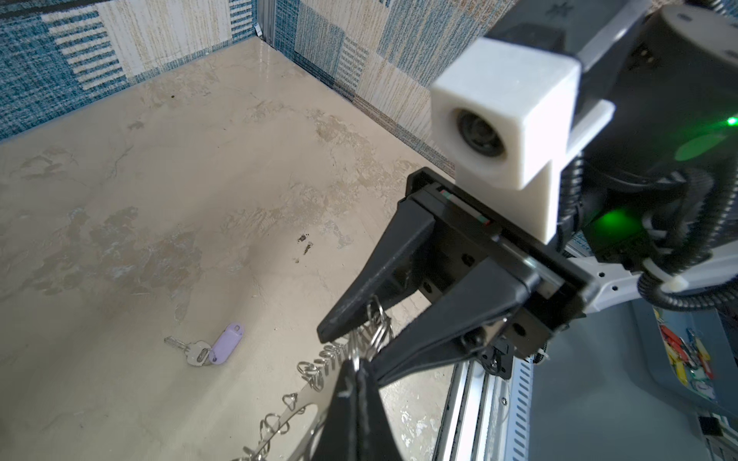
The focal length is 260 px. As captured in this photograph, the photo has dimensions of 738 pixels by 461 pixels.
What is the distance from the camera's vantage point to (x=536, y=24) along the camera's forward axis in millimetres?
67

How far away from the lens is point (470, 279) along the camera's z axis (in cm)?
11.4

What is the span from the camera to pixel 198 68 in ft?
1.737

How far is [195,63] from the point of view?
1.747ft

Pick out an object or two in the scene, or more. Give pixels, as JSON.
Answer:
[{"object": "key ring", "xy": [309, 370]}]

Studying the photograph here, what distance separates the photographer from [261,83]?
0.568m

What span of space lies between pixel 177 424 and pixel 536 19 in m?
0.408

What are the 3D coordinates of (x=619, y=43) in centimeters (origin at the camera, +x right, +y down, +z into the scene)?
(6.4, -4.1, 6.3)

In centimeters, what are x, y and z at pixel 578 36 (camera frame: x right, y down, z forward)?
(5.3, -4.1, 6.1)

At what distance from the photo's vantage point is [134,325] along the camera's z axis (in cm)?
30.5

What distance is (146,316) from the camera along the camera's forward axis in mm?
313

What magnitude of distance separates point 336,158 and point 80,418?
0.473 metres

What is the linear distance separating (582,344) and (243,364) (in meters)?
0.612

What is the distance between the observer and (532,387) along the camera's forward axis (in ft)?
1.413

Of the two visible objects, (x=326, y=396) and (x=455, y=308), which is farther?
(x=326, y=396)

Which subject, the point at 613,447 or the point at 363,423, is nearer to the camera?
the point at 363,423

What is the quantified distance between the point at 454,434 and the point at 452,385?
5.6cm

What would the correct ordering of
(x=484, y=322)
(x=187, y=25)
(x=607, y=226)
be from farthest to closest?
(x=187, y=25) → (x=607, y=226) → (x=484, y=322)
